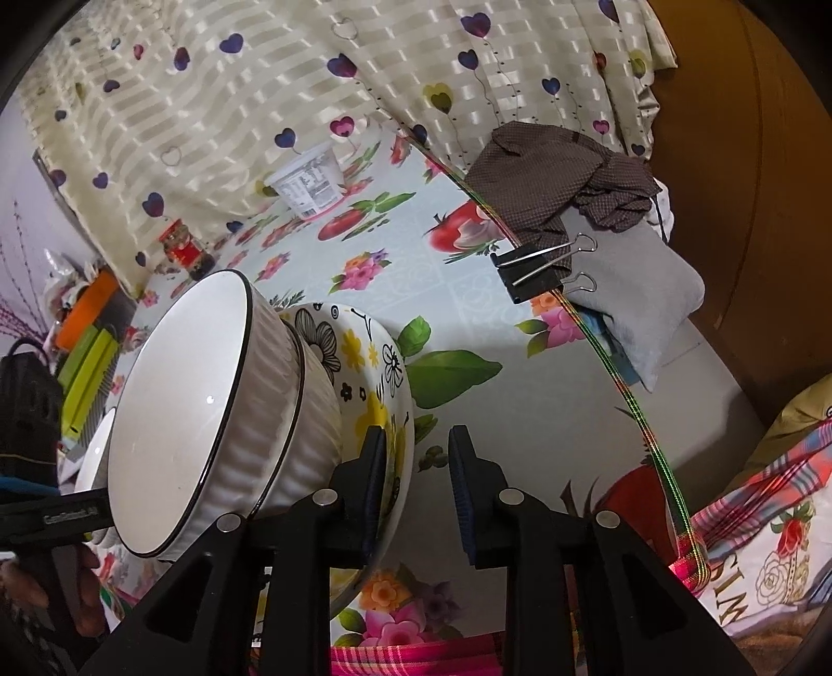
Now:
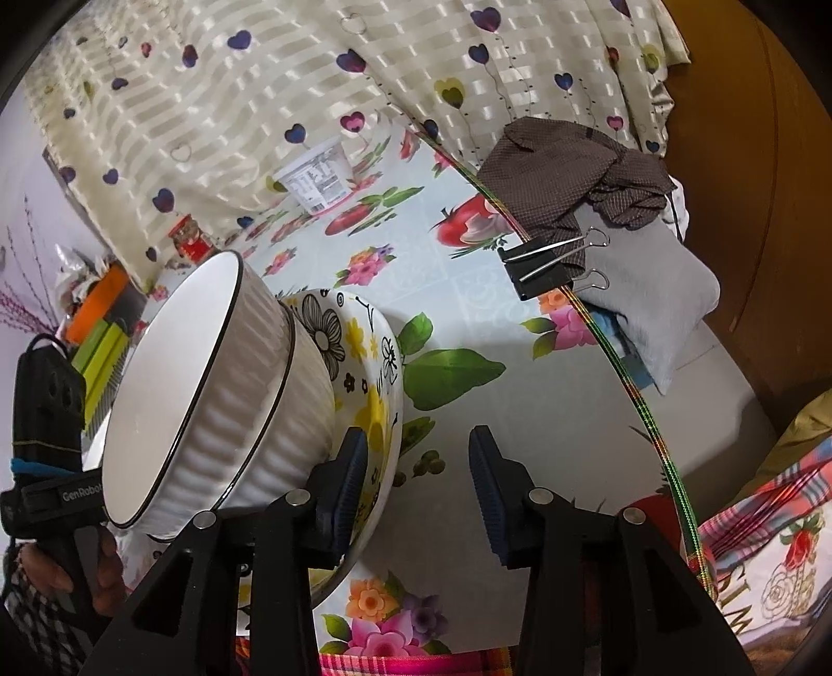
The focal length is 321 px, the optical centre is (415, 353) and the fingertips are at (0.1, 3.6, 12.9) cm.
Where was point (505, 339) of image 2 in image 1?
[502, 340]
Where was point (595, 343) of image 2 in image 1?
[582, 340]
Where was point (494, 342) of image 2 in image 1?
[491, 343]
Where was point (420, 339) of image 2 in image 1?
[419, 342]
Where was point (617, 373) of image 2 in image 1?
[606, 368]
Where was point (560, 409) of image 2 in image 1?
[554, 402]
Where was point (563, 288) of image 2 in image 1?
[554, 291]
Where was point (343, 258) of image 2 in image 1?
[338, 263]
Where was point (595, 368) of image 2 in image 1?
[586, 364]
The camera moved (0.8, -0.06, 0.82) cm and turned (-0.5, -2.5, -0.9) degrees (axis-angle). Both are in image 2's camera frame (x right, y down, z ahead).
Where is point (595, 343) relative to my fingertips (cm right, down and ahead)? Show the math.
Match in image 1: (582, 340)
Lens distortion: too large to triangulate
Estimated depth ~ 12.4 cm
Right of the camera ~ 7.9 cm
Down from the camera ~ -0.4 cm
From the fingertips = (right, down, depth) - fingertips = (7.9, -0.4, 12.4) - (0.1, 3.6, 12.9) = (7.8, -4.0, -0.5) cm
Between the fingers? no
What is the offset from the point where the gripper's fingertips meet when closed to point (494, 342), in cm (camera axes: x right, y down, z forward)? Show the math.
Match in image 1: (491, 343)
Lens distortion: small
With the camera's turn undone = (491, 343) rotated by (0.5, 2.5, 0.9) degrees = (506, 341)
Shift in x = 506 - 494 = 12 px
Pixels from centre = 506 - 415 = 91 px
Depth = (focal length * move right - pixels from centre * move ahead) / shift = (321 * 0.8 - 91 * 0.82) / 12 = (256.8 - 74.62) / 12 = 182.18 / 12 = 15.2 cm
Right of the camera = (x - centre x) * depth / focal length = (494 - 415) * 15.2 / 321 = 3.7 cm
Down from the camera = (y - centre y) * depth / focal length = (342 - 353) * 15.2 / 321 = -0.5 cm
From the fingertips = (right, down, depth) - fingertips = (3.7, -0.5, 15.2) - (0.1, 3.6, 12.9) = (3.6, -4.1, 2.3) cm
Between the fingers? no
